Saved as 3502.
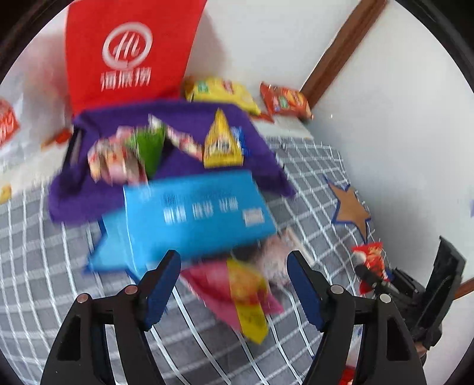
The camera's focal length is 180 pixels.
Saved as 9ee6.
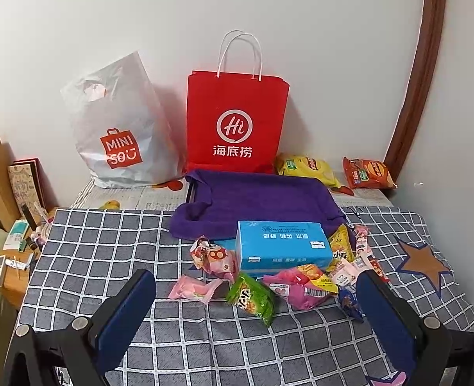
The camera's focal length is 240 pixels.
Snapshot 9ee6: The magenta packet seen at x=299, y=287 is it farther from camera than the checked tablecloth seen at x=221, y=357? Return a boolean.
true

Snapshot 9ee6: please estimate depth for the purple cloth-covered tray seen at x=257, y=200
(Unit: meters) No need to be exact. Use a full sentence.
As far as I can tell, the purple cloth-covered tray seen at x=257, y=200 is 0.57 m from the camera.

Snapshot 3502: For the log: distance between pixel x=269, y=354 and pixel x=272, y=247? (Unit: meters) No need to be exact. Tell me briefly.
The 3D distance between pixel x=269, y=354 and pixel x=272, y=247 comes to 0.15 m.

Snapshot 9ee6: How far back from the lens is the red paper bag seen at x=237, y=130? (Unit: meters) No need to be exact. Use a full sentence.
Measured from the camera, the red paper bag seen at x=237, y=130 is 0.56 m away.

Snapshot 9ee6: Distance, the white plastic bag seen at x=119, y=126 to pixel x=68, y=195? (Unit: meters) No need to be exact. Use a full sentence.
Pixel x=68, y=195 lies at a distance from the white plastic bag seen at x=119, y=126 of about 0.47 m.

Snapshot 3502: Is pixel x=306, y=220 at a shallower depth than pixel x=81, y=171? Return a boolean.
false

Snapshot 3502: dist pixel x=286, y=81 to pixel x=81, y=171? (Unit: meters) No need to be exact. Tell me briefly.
The 3D distance between pixel x=286, y=81 and pixel x=81, y=171 comes to 0.61 m.

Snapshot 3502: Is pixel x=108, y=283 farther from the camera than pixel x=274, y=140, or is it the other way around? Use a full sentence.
Between pixel x=108, y=283 and pixel x=274, y=140, the one lying at greater depth is pixel x=274, y=140.

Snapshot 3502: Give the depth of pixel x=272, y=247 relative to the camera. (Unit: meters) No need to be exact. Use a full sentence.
The estimated depth of pixel x=272, y=247 from the camera is 0.23 m.

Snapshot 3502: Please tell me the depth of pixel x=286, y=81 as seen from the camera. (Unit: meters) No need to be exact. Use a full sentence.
As far as I can tell, pixel x=286, y=81 is 0.49 m from the camera.

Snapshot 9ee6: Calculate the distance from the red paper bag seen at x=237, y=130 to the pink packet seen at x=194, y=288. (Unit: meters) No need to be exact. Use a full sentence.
The Euclidean distance from the red paper bag seen at x=237, y=130 to the pink packet seen at x=194, y=288 measures 0.38 m.

